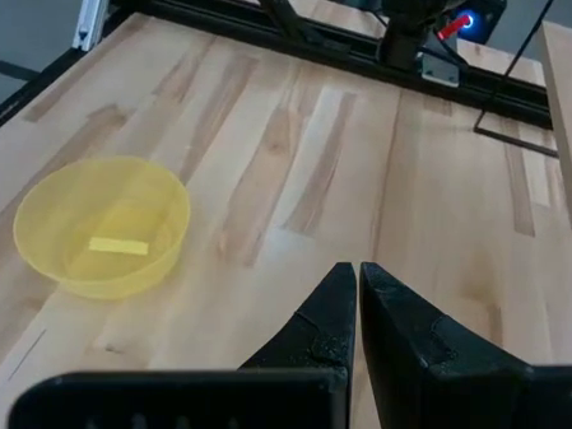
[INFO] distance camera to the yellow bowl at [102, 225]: 36 centimeters.
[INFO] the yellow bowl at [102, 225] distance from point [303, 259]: 17 centimeters.
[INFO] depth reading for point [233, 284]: 34 centimeters.
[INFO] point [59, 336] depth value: 30 centimeters.
